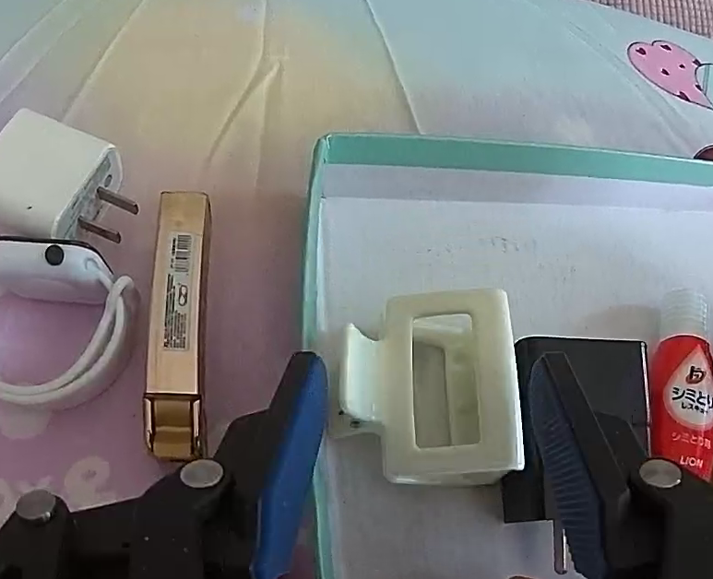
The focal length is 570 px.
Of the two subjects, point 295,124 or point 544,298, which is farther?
point 295,124

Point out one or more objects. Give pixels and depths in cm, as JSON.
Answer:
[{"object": "cream hair clip", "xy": [454, 390], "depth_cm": 14.4}]

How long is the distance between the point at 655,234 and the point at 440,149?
0.102 meters

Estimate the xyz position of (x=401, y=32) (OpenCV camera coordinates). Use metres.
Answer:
(0.020, -0.120, 0.247)

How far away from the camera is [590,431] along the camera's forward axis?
85 millimetres

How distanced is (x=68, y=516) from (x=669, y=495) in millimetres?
87

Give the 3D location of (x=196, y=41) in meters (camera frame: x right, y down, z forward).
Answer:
(-0.073, -0.106, 0.225)

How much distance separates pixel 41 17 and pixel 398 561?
271 mm

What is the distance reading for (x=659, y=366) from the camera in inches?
6.61

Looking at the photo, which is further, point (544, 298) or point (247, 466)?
point (544, 298)

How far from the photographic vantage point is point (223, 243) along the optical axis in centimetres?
18.6

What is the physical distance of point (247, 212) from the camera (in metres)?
0.192

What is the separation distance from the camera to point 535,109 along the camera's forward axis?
0.773 feet

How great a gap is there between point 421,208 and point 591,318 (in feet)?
0.238

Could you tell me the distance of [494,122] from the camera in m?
0.227

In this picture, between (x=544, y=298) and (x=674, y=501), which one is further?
(x=544, y=298)

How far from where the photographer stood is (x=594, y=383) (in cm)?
14.5

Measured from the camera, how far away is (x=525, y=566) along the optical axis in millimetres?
147
